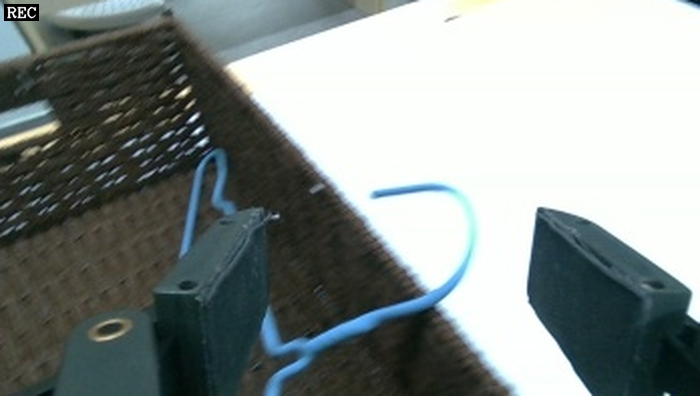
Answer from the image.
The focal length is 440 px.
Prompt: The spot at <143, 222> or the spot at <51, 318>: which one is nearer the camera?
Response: the spot at <51, 318>

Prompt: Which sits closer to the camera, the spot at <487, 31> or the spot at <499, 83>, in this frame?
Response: the spot at <499, 83>

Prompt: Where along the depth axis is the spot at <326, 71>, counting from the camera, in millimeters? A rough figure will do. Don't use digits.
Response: four hundred sixty-one millimetres

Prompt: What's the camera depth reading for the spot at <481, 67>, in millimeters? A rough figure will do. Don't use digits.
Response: four hundred sixty-two millimetres

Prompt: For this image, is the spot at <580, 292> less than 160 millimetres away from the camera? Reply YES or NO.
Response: YES

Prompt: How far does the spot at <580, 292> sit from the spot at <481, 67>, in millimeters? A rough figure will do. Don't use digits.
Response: four hundred twenty-two millimetres

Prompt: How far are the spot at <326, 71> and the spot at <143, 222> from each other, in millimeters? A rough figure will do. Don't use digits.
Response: two hundred forty-two millimetres

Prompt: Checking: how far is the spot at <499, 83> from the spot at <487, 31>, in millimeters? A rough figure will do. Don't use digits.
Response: one hundred six millimetres

